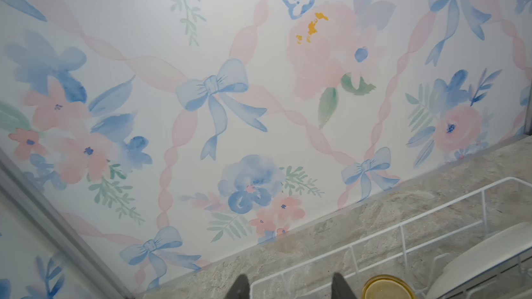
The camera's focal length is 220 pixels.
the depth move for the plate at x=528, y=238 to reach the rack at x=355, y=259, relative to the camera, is farther
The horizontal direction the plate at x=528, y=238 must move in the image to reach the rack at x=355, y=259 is left.
